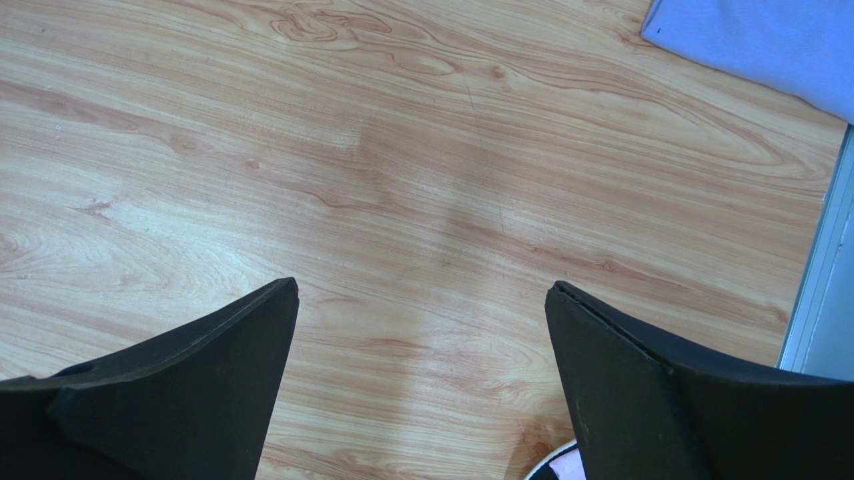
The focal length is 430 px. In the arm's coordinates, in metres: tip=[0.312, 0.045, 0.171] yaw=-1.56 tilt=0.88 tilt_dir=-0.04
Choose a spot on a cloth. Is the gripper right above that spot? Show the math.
Cloth: pixel (778, 42)
Spot straight below the gripper: (408, 262)
Error right in the picture ≈ 0.252 m
Error up in the picture ≈ 0.150 m
Picture right, in the arm's axes = (cos(yaw), sin(yaw)) = (cos(-1.56), sin(-1.56)) = (0.011, -1.000)
Picture up, in the arm's axes = (-sin(yaw), cos(yaw)) = (1.000, 0.011)
Move = error right × picture right + error up × picture up = 0.252 × (0.011, -1.000) + 0.150 × (1.000, 0.011) = (0.153, -0.250) m
Goal = tip + move = (0.312, 0.045) + (0.153, -0.250) = (0.465, -0.205) m
Distance to move = √(0.153² + (-0.250)²) = 0.293 m
Lined up (within 0.02 m)? 0.293 ≥ 0.02, so no
